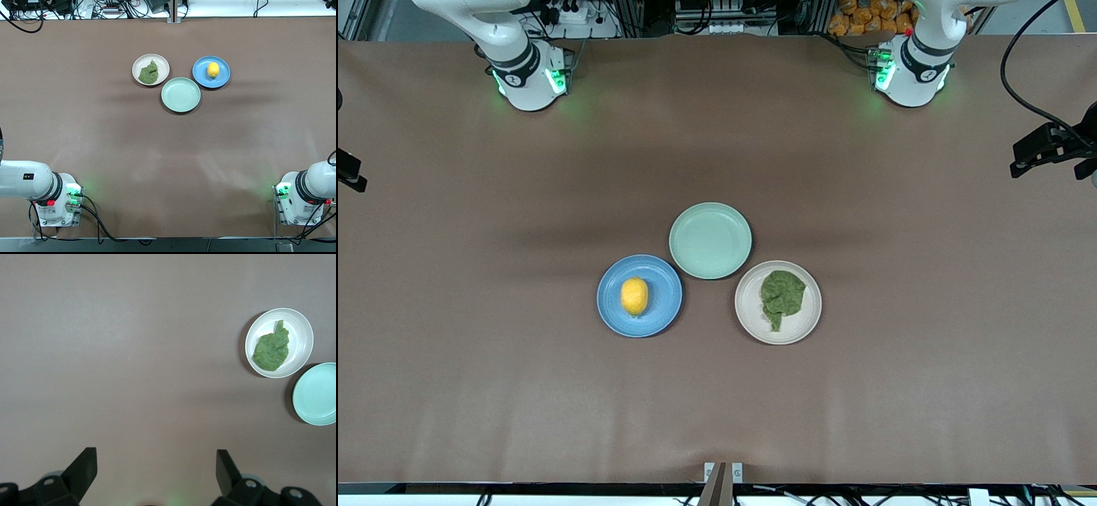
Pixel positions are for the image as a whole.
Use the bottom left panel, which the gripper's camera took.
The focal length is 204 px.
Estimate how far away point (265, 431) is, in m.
0.65
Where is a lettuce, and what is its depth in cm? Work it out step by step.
Position in the image: (271, 348)
Endpoints: (256, 365), (288, 333)
Apparent span = sqrt((288 - 256)**2 + (365 - 333)**2) = 45 px
True span ~ 12.5 cm
Depth = focal length * true span / apparent span = 204 * 12.5 / 45 = 56.7 cm
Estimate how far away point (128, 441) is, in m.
0.65
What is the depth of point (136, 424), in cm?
63.6
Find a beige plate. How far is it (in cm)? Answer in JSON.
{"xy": [301, 333], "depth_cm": 58.3}
